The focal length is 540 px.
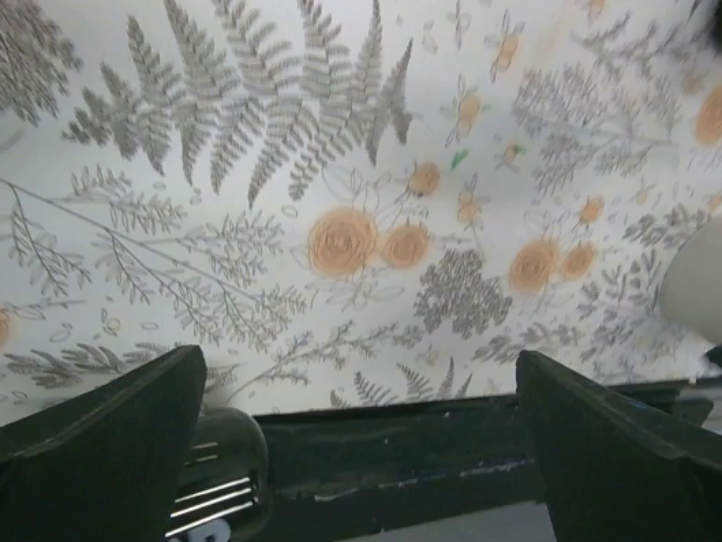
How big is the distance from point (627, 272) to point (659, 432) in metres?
0.364

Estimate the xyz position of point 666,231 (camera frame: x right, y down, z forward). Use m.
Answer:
(0.237, -0.031, 0.412)

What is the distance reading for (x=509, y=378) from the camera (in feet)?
1.341

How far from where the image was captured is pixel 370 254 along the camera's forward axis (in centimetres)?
30.3

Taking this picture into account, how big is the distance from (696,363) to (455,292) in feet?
1.135

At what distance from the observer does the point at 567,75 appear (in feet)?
1.007

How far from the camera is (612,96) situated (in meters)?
0.328

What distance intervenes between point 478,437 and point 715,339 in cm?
20.3

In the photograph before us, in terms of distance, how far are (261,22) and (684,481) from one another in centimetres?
22.3

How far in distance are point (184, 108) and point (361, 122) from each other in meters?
0.083

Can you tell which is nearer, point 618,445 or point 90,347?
point 618,445

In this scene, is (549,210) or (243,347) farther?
(549,210)

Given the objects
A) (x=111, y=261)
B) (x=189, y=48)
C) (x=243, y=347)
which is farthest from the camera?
(x=243, y=347)

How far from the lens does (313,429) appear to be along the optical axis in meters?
0.346

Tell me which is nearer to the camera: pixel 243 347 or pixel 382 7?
pixel 382 7

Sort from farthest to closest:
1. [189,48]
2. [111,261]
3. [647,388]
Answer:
1. [647,388]
2. [111,261]
3. [189,48]

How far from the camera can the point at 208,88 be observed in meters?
0.231

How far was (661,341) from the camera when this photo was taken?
0.481 meters

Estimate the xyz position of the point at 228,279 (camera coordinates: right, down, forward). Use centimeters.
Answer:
(-6.7, 0.4, 27.2)

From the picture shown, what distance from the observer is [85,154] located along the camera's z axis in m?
0.221

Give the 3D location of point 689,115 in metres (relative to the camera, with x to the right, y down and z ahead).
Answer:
(0.224, -0.106, 0.365)

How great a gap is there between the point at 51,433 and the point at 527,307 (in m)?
0.341

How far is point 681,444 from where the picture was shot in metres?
0.081
